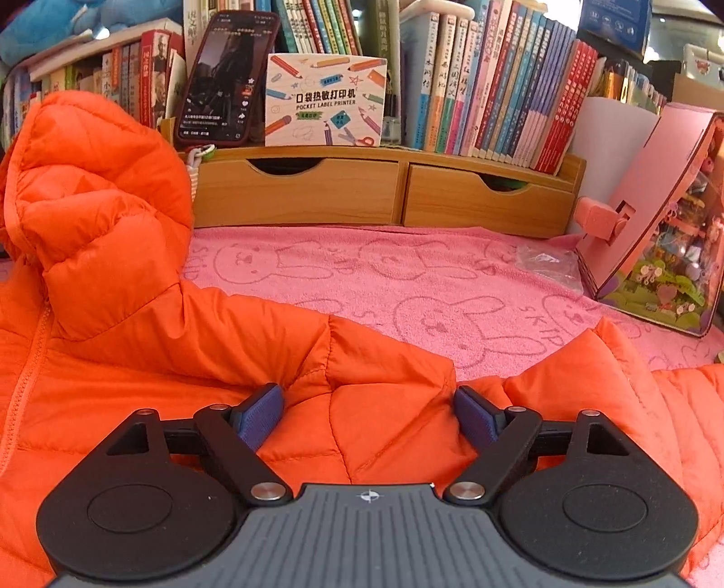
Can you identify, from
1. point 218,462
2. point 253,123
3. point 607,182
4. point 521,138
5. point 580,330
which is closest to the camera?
point 218,462

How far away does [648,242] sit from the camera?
0.813 feet

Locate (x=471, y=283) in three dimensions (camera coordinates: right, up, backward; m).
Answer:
(0.091, 0.025, -0.293)

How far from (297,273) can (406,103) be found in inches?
9.31

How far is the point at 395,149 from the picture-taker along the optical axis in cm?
32.7

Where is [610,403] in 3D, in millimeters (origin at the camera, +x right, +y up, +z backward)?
(85, -32, -94)

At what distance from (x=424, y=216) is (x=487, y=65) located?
0.204 meters

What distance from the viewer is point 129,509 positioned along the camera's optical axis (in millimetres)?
42

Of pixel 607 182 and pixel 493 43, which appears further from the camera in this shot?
pixel 607 182

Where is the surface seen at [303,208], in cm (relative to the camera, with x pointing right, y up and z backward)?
(-6.7, 10.5, -33.3)

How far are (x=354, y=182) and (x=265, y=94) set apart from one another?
134 mm

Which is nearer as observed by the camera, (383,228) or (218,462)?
(218,462)

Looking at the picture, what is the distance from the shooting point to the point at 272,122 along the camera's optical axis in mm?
278

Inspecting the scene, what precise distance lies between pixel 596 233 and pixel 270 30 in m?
0.406

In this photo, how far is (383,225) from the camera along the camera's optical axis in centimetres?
36.8

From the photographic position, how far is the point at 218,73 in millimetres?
259

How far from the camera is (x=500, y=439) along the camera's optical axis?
0.075 metres

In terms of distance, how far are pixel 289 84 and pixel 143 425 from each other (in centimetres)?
30.7

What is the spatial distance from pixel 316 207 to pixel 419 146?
0.446 feet

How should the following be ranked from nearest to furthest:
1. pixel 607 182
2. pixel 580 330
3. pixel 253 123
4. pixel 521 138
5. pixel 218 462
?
pixel 218 462, pixel 580 330, pixel 253 123, pixel 607 182, pixel 521 138

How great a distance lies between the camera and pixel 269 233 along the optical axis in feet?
1.062

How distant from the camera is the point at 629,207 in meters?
0.270

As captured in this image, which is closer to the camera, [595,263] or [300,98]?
[300,98]
